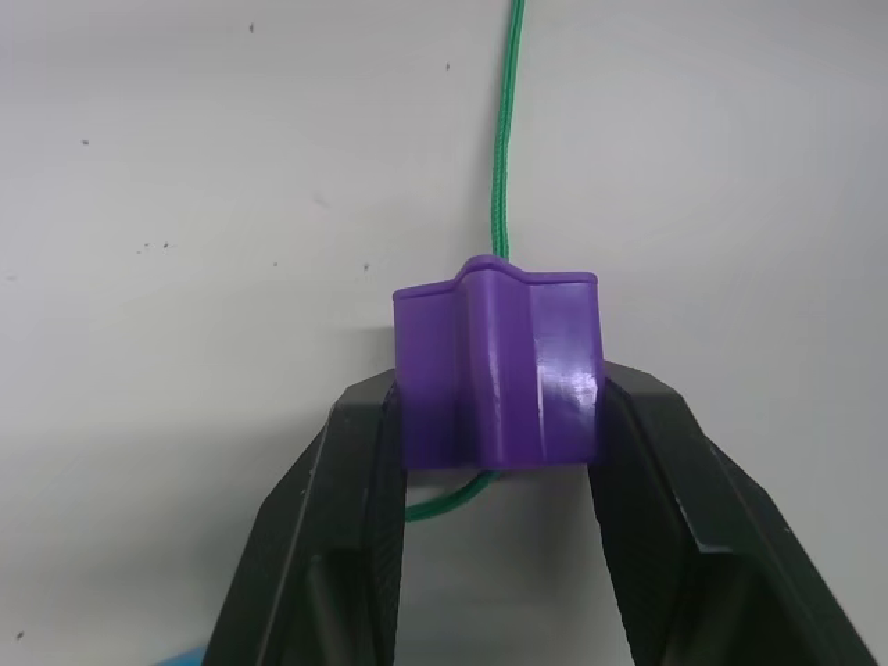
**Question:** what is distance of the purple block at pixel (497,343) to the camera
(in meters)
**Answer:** 0.079

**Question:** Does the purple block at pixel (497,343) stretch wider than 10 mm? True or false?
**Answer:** true

